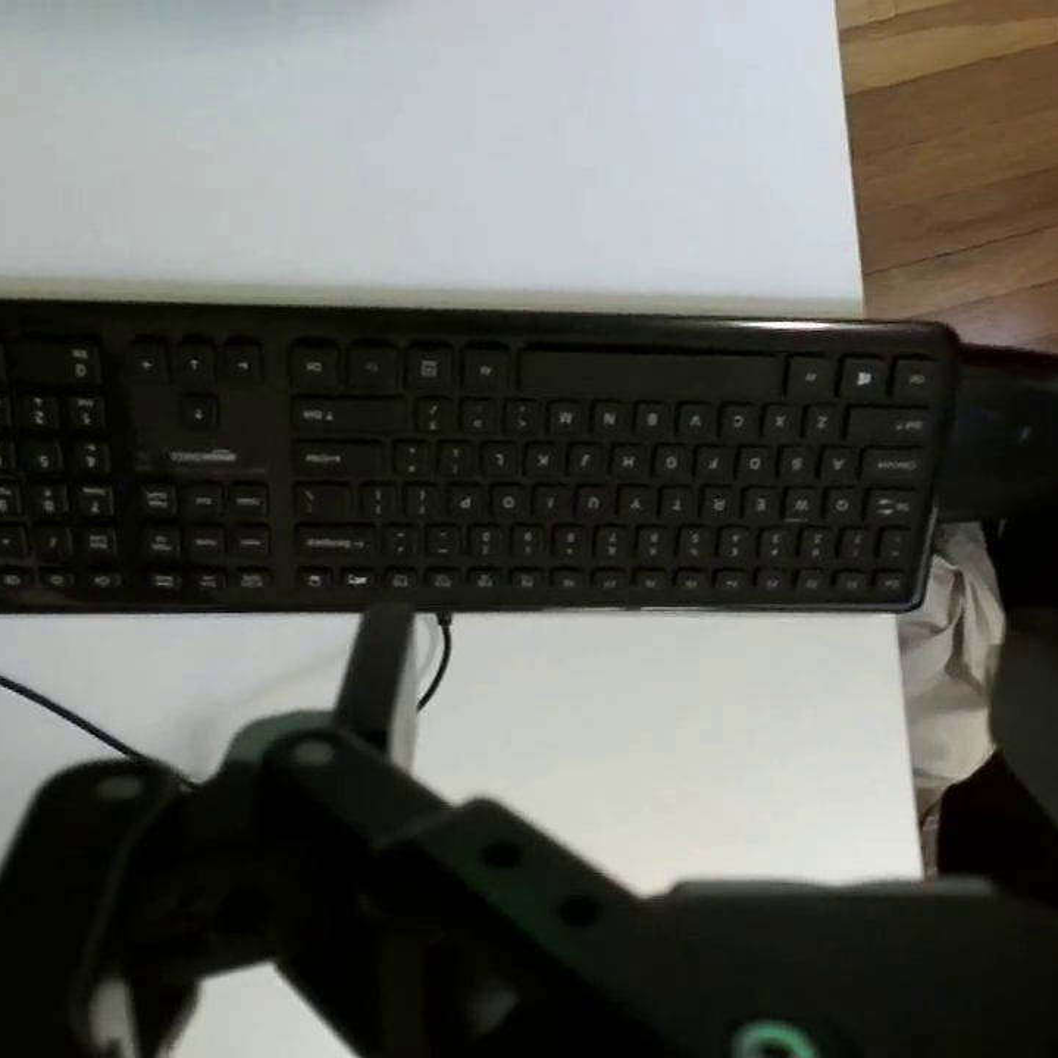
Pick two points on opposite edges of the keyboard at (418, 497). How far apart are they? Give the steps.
Real size: about 13.1 cm
Endpoints: (416, 604), (423, 310)
Size in pixels = sqrt((423 - 416)^2 + (604 - 310)^2) = 294 px
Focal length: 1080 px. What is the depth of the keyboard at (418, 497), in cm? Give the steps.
Distance from the camera = focal length * real size / size in pixels = 1080 * 13.1 / 294 = 48.1 cm
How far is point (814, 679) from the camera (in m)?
0.546
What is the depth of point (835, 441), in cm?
47.7
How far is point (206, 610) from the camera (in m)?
0.483
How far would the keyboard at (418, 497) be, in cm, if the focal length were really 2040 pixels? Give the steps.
Distance from the camera = focal length * real size / size in pixels = 2040 * 13.1 / 294 = 90.9 cm
